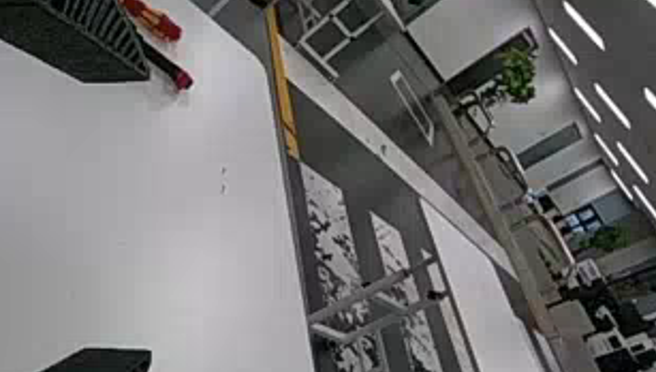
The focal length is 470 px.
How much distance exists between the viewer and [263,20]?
3446 millimetres

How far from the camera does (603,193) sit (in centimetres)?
783.5

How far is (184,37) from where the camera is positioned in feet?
2.59

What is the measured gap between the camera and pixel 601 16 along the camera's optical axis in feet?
20.06

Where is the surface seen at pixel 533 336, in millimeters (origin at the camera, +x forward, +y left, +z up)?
(5263, -2355, -1738)

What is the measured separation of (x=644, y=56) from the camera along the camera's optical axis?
5528 millimetres

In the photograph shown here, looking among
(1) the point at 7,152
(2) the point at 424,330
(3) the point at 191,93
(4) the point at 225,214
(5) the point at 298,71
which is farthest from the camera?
(5) the point at 298,71

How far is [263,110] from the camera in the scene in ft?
2.90

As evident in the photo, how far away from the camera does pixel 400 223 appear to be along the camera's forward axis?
138.10 inches

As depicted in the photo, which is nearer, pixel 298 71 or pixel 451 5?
pixel 298 71

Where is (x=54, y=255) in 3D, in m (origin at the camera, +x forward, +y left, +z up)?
(0.392, 0.236, -0.060)

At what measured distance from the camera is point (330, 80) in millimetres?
3959

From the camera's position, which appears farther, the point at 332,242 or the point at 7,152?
the point at 332,242

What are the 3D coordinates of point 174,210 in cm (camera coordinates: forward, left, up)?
(54.2, 18.1, -2.9)

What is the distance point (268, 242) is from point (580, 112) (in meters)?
8.30

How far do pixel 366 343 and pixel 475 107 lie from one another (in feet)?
20.94

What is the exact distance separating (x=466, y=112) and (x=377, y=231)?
211.75 inches

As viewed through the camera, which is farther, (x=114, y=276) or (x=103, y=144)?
(x=103, y=144)

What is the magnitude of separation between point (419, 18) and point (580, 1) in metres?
2.25

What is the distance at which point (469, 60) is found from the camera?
25.113ft

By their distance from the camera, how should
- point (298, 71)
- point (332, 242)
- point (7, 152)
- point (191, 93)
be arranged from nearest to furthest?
point (7, 152) < point (191, 93) < point (332, 242) < point (298, 71)

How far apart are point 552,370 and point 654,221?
4124 millimetres

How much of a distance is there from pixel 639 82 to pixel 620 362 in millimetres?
4393
